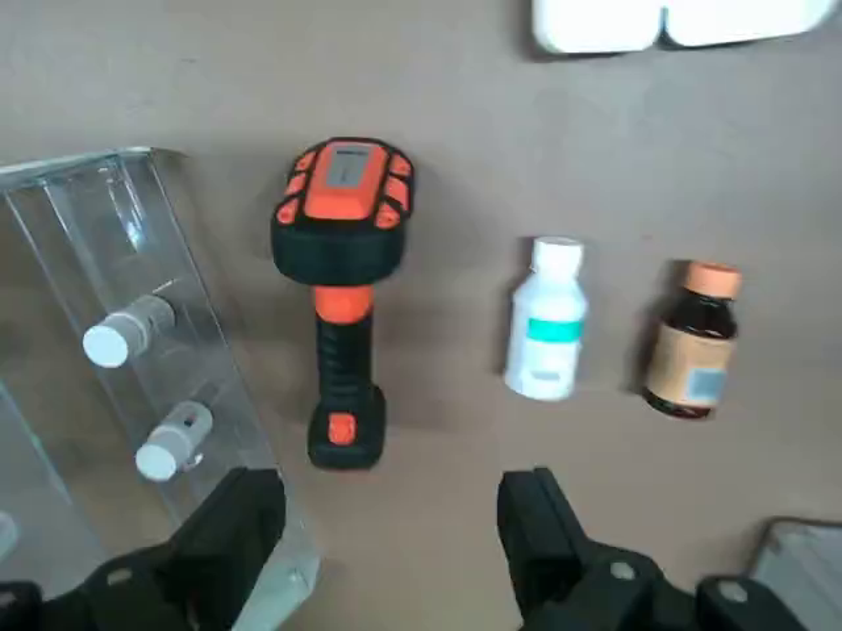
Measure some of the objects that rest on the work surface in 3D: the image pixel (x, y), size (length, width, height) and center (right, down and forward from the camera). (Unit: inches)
1. orange black handheld scanner: [340, 222], [7.3, 2.6, 3.8], [-1.5, -0.2, 11.9] in
2. white plastic container: [124, 334], [1.2, 1.1, 2.3], [-7.3, 0.3, 13.0] in
3. white plastic bottle: [550, 310], [4.0, 1.7, 1.7], [3.1, -0.1, 12.9] in
4. brown glass bottle: [686, 377], [3.9, 1.6, 1.7], [6.9, 0.5, 13.1] in
5. white plastic container: [173, 446], [1.3, 1.2, 2.4], [-6.7, 3.3, 14.1] in

